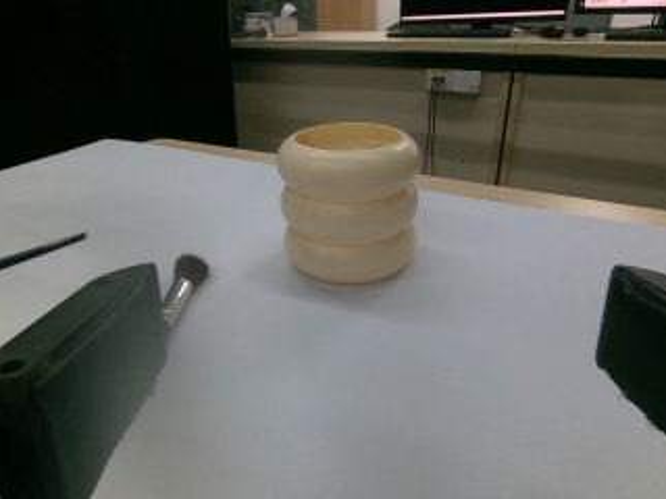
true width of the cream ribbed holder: 9.6 centimetres
